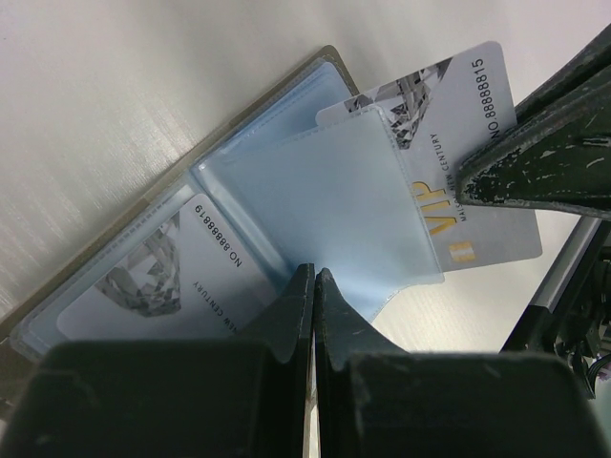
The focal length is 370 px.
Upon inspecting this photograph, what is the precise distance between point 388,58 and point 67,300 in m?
0.162

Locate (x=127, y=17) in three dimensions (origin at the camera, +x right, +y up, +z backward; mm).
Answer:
(-56, 65, -112)

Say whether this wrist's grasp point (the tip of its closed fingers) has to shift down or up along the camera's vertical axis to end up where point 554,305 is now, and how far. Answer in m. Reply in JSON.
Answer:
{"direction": "down", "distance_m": 0.040}

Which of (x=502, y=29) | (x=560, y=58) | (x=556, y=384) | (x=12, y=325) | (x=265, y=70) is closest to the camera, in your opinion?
(x=556, y=384)

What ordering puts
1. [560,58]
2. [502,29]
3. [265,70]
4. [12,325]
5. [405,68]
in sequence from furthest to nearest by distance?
[560,58], [502,29], [405,68], [265,70], [12,325]

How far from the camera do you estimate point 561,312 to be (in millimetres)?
286

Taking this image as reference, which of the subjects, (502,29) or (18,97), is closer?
(18,97)

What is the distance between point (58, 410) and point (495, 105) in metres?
0.116

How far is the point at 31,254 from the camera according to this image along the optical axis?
102 millimetres

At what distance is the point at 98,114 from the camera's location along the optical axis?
4.31 inches

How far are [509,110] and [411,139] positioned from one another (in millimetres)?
28

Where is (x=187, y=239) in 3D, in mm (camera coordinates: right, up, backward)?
(-36, -3, -108)

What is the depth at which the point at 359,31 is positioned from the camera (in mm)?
165

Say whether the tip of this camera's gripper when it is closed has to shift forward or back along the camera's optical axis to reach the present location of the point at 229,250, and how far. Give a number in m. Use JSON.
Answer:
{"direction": "back", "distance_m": 0.032}

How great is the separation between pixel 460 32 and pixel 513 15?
63mm

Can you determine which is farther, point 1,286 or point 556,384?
point 1,286

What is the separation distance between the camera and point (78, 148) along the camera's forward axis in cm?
10.7

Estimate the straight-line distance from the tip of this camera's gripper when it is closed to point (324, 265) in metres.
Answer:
0.007

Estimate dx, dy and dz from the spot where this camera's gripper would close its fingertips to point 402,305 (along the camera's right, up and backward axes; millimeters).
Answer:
(46, -20, -41)

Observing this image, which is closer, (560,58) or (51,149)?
(51,149)

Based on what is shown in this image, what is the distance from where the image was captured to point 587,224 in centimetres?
31.9

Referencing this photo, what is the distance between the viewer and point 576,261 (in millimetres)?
305

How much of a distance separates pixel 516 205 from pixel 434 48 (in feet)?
0.394

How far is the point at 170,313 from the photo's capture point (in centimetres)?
10.2

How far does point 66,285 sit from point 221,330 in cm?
4.4

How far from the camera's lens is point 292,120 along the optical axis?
13.5cm

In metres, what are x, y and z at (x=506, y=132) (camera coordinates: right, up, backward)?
(0.057, 0.028, -0.107)
